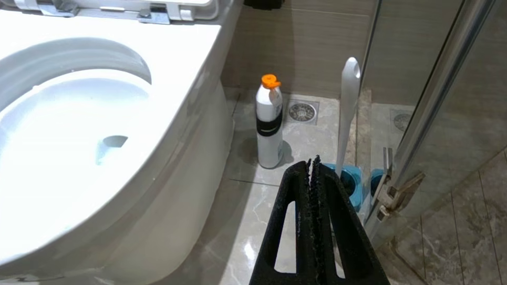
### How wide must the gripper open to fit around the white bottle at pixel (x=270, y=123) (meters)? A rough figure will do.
Looks like 0.06 meters.

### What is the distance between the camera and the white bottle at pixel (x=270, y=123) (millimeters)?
Roughly 792 millimeters from the viewpoint.

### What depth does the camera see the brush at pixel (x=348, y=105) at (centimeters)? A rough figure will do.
Close to 51 centimeters.

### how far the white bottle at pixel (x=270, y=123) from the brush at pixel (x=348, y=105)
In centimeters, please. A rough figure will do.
31 centimeters or so.

